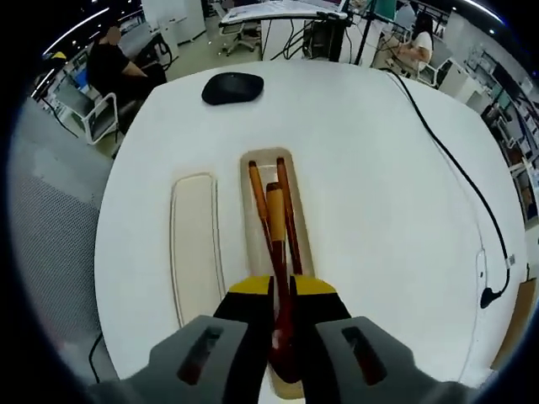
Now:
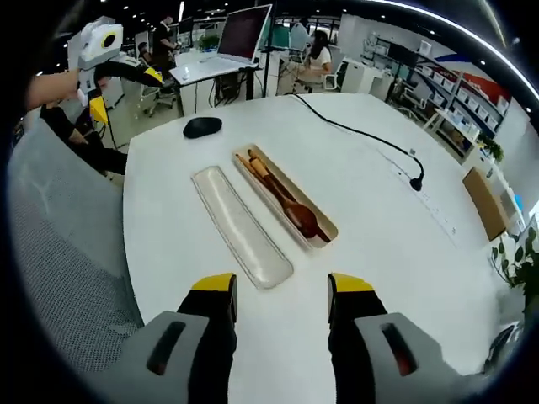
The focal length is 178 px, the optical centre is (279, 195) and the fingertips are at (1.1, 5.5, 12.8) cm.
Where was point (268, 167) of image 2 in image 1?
[293, 212]
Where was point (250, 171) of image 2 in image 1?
[257, 209]
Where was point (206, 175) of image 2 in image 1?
[192, 184]
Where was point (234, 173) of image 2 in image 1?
[232, 196]
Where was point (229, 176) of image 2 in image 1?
[222, 197]
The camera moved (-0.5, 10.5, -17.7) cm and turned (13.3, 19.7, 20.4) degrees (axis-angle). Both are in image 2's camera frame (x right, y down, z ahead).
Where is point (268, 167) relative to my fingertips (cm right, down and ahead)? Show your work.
In image 1: (293, 212)
Lens distortion: small
With the camera's turn undone = (293, 212) rotated by (-13.3, -19.7, -20.4) degrees = (244, 261)
Parallax in y = 261 - 167 = 94 px
Pixels from centre = 261 - 195 = 66 px
Depth = (focal length · move down - pixels from centre · move ahead) / parallax = (178 · 10.5 - 66 · (-17.7)) / 94 = (1869 - (-1168.2)) / 94 = 3037.2 / 94 = 32.3 cm
Right of the camera ≈ -2.0 cm
Down from the camera ≈ -5.3 cm
From the fingertips = (right, down, depth) - fingertips = (-2.0, -5.3, 32.3) - (1.1, 5.5, 12.8) = (-3.1, -10.8, 19.5) cm
Would closing now pinch that exact spot? no
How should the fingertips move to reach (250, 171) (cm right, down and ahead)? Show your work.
In image 1: (257, 209)
Lens distortion: small
With the camera's turn undone = (257, 209) rotated by (-13.3, -19.7, -20.4) degrees = (203, 276)
Parallax in y = 276 - 171 = 105 px
Pixels from centre = 276 - 195 = 81 px
Depth = (focal length · move down - pixels from centre · move ahead) / parallax = (178 · 10.5 - 81 · (-17.7)) / 105 = (1869 - (-1433.7)) / 105 = 3302.7 / 105 = 31.5 cm
Right of the camera ≈ -5.2 cm
Down from the camera ≈ -4.4 cm
From the fingertips = (right, down, depth) - fingertips = (-5.2, -4.4, 31.5) - (1.1, 5.5, 12.8) = (-6.3, -9.9, 18.7) cm
Would closing now pinch that exact spot? no
